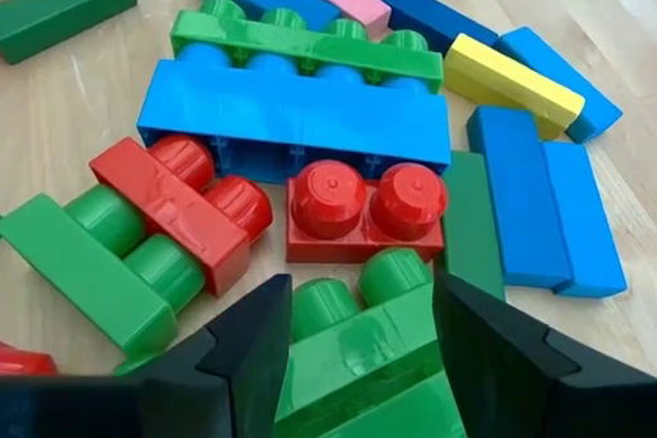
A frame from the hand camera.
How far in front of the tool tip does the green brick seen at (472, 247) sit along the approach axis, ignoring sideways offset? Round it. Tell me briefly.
6 cm or so.
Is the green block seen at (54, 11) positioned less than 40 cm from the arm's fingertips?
Yes
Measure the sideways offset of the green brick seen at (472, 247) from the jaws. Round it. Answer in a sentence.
My estimate is 5 cm to the right.
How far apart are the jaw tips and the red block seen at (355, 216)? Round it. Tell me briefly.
About 5 cm.
